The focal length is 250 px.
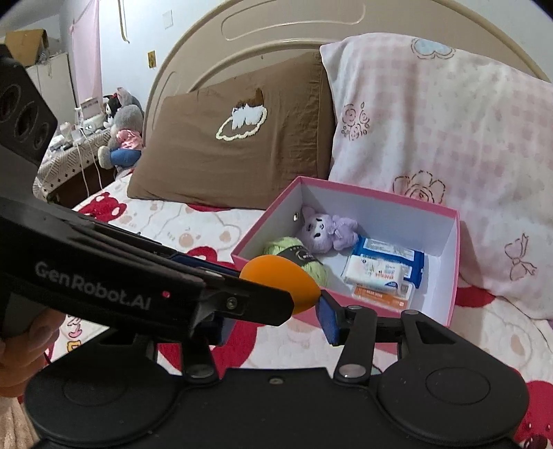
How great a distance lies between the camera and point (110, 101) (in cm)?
112.9

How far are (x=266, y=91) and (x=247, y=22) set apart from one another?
241mm

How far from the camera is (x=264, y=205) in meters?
0.54

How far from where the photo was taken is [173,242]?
545 millimetres

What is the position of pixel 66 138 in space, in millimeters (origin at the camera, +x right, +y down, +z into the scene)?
(-1239, -599, 1059)

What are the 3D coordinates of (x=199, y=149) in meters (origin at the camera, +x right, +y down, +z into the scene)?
(-0.189, -0.225, 0.596)

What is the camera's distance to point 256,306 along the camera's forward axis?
91 millimetres

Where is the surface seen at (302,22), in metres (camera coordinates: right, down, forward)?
(0.060, -0.475, 0.413)

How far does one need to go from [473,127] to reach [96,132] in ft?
5.31

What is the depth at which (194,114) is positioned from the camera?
0.64 metres

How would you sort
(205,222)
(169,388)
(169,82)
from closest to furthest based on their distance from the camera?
1. (169,388)
2. (205,222)
3. (169,82)

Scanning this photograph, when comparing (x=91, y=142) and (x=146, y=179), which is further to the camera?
(x=91, y=142)

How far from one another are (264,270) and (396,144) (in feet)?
1.15

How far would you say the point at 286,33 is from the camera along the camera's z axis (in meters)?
0.45

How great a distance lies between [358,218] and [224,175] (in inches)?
12.18

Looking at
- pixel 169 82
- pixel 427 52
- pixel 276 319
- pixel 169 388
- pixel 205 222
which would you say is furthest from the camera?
pixel 169 82

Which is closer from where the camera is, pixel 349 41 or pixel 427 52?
pixel 427 52

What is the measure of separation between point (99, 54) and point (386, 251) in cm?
208.2

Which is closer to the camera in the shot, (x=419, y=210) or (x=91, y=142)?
(x=419, y=210)

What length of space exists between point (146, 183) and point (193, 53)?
44.5 cm

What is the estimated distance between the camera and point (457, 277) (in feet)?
0.79

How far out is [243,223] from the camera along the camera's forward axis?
0.54m

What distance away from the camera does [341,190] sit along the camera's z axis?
0.41 m
